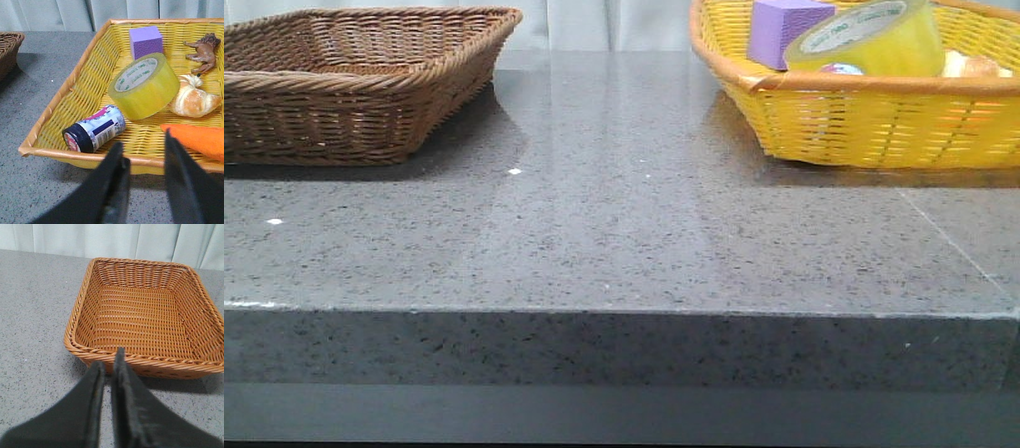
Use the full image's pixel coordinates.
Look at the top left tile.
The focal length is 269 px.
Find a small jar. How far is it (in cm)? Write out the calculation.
Position in the image: (94, 129)
Edges: (68, 146), (122, 116)
Span in pixels = sqrt((122 - 68)^2 + (146 - 116)^2) = 62 px
Real span ≈ 8.6 cm
Distance from the camera = focal length * real span / span in pixels = 269 * 8.6 / 62 = 37.3 cm
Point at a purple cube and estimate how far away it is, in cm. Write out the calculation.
Position in the image: (146, 41)
Edges: (130, 44), (162, 40)
Span in pixels = sqrt((162 - 130)^2 + (44 - 40)^2) = 32 px
Real span ≈ 6.4 cm
Distance from the camera = focal length * real span / span in pixels = 269 * 6.4 / 32 = 53.8 cm
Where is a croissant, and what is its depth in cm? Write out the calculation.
Position in the image: (194, 101)
Edges: (178, 92), (219, 106)
Span in pixels = sqrt((219 - 178)^2 + (106 - 92)^2) = 43 px
Real span ≈ 6.7 cm
Distance from the camera = focal length * real span / span in pixels = 269 * 6.7 / 43 = 41.9 cm
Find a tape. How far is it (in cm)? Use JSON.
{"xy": [145, 85], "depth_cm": 39.2}
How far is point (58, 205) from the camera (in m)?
0.062
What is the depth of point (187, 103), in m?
0.418
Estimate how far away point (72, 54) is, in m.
0.677
